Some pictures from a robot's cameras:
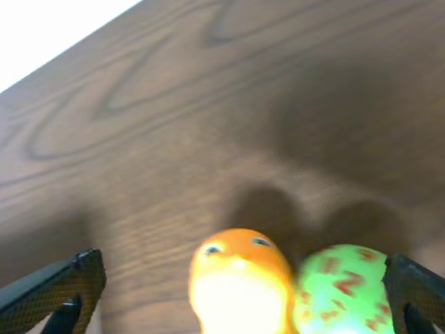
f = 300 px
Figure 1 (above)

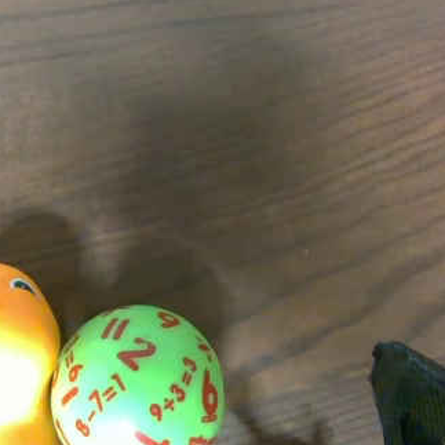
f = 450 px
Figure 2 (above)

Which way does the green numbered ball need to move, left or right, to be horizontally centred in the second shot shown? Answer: right
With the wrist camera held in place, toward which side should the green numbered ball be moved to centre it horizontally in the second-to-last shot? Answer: left
